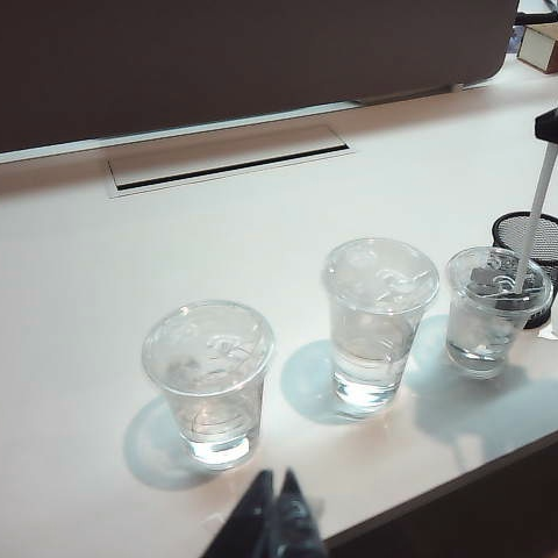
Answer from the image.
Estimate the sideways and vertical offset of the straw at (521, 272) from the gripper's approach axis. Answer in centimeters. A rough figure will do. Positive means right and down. [17, 13]
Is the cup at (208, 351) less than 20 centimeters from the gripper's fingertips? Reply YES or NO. NO.
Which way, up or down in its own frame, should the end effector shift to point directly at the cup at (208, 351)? down
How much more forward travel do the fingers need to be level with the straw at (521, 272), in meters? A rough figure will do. 0.33
